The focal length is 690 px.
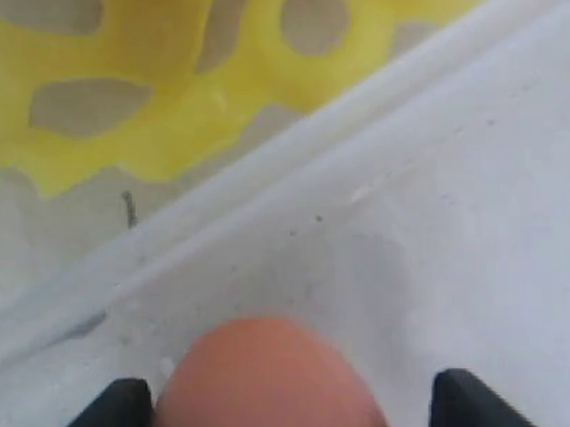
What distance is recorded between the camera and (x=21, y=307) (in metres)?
0.143

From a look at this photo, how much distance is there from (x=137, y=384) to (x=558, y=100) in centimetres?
9.8

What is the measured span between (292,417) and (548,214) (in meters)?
0.072

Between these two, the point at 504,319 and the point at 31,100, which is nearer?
the point at 31,100

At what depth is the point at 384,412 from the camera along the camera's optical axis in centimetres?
14.0

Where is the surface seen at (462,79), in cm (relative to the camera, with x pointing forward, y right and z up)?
(14.0, 3.6, 2.7)

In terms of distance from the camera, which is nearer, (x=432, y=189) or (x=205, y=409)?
(x=205, y=409)

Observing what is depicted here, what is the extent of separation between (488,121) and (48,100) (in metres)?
0.085

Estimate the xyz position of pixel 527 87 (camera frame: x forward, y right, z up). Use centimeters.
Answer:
(14.0, 4.9, 2.5)

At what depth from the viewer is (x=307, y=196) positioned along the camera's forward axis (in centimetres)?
14.1

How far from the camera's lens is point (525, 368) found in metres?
0.139

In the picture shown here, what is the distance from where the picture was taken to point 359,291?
0.463 ft

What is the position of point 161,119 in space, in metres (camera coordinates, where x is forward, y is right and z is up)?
(0.118, -0.021, 0.016)

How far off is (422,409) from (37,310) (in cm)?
8.2

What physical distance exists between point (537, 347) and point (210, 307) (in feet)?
0.218

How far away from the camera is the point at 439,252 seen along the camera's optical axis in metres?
0.141

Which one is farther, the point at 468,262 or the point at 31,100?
the point at 468,262

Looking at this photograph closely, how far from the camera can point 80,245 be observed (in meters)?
0.141

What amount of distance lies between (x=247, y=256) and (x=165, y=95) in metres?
0.038

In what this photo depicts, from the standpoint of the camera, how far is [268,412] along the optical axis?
10.1 cm

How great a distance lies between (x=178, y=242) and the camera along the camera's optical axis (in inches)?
5.60
